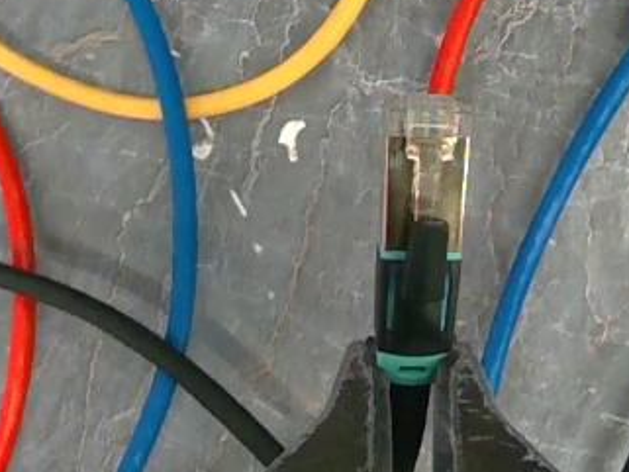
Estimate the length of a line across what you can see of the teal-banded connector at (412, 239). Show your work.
True size ≈ 1.1 cm
Opposite edges: (383, 238), (461, 243)
Size in the image = √((461 - 383)² + (243 - 238)²) = 78 px
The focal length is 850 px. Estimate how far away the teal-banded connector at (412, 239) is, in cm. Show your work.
Distance = focal length · true size / size in the image = 850 · 1.1 / 78 = 12.0 cm
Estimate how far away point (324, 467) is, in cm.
9.0
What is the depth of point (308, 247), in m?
0.226
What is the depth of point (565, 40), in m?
0.218
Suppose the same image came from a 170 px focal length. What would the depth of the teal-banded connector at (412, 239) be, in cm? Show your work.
Distance = focal length · true size / size in the image = 170 · 1.1 / 78 = 2.4 cm
